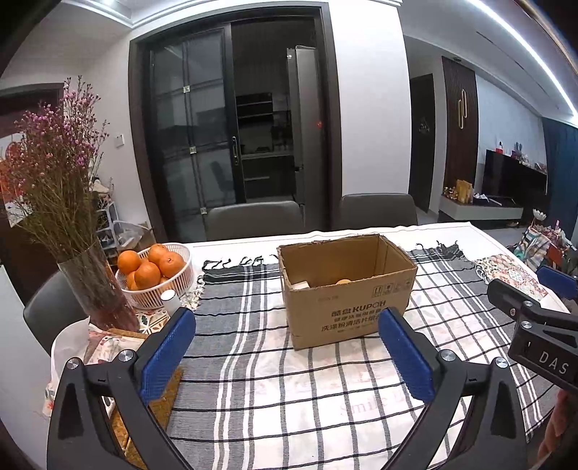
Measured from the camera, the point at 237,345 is 40.5cm away.
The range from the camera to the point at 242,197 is 168.3cm.
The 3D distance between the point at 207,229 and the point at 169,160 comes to 110.1cm.
